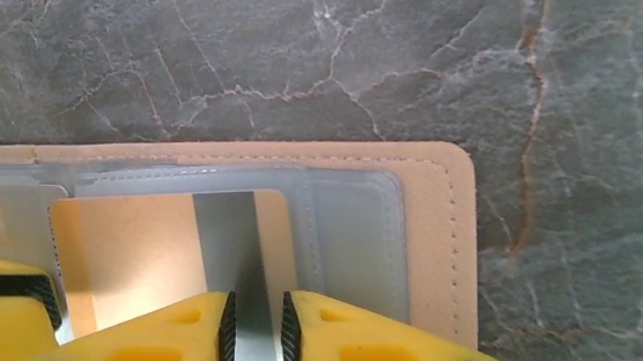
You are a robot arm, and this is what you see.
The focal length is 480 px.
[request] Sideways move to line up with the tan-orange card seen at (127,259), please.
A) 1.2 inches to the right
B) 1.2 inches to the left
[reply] B) 1.2 inches to the left
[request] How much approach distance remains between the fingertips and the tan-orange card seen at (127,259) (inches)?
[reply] 0.7 inches.
